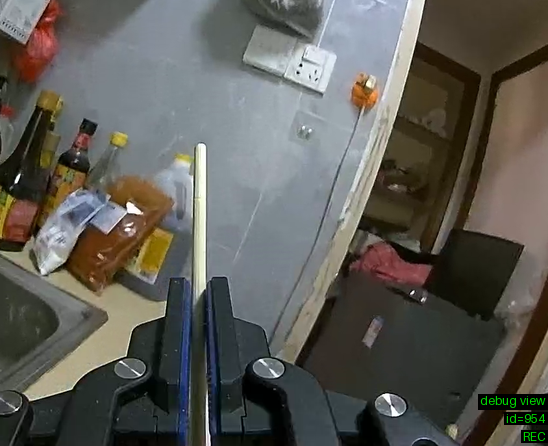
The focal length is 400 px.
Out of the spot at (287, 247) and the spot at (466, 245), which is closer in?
spot at (287, 247)
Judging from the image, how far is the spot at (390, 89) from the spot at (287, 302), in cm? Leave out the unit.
47.6
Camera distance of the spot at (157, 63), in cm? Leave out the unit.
71.6
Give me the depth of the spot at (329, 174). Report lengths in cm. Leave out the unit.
76.2
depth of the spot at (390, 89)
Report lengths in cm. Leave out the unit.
76.7
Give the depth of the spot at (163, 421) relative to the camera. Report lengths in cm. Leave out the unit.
7.1
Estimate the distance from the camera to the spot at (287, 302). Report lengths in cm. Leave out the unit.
77.6
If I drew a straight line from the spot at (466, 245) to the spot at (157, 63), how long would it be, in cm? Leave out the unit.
139.8
